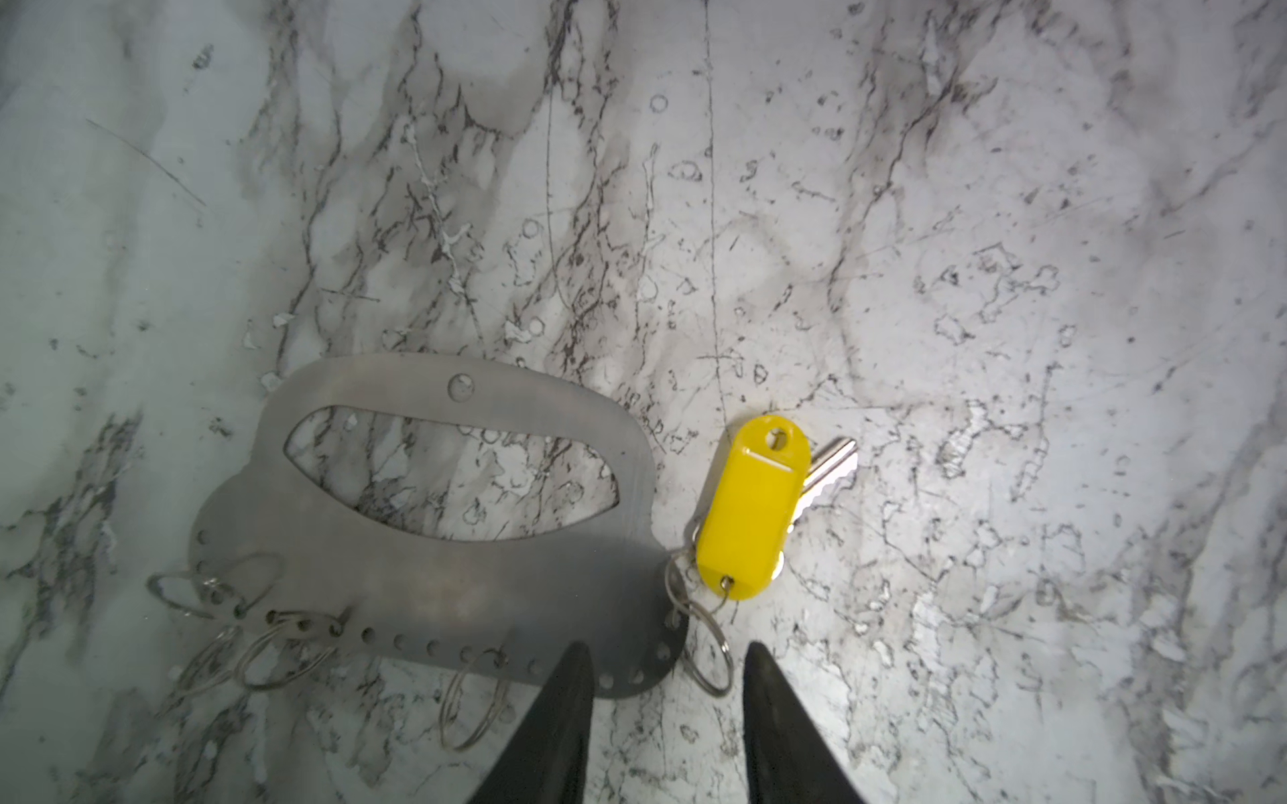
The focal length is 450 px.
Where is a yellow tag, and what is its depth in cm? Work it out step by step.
Pixel: (753, 508)
Opposite edges: (715, 493), (791, 520)
Size in the image = sqrt((791 - 715)^2 + (520 - 493)^2) = 81 px
Actual size: about 2.2 cm
Depth = focal length * actual size / size in the image = 450 * 2.2 / 81 = 12.2 cm
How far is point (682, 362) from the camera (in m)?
0.133
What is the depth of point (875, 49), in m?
0.137
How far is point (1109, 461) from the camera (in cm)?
12.4
